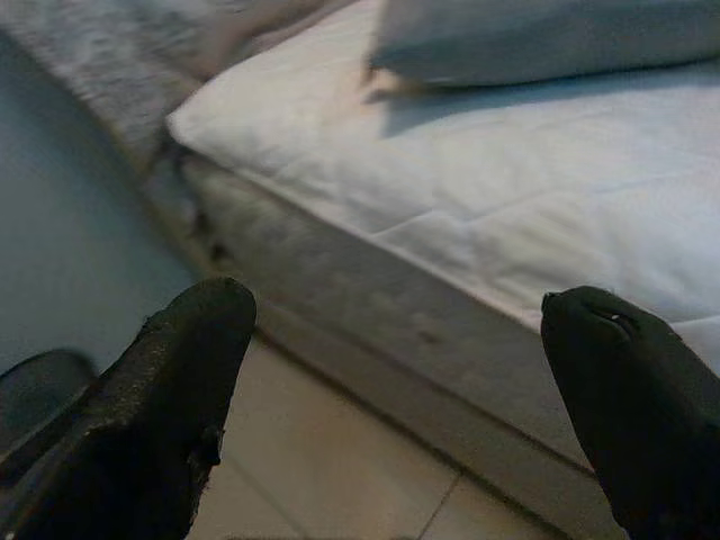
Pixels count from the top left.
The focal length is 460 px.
Quick check: how far is the spot at pixel x=91, y=37 from the spot at pixel x=291, y=505, in cm?
Roughly 83.7 centimetres
Depth of the spot at pixel x=333, y=426 from the viewer, in cm?
Roughly 90.8 centimetres
How far off is the spot at pixel x=521, y=122 from whoever took this picture, in cm?
Roughly 47.9 centimetres
Estimate the true distance between the spot at pixel x=657, y=214 and the spot at pixel x=565, y=79. [cm]
Roughly 21.6 centimetres
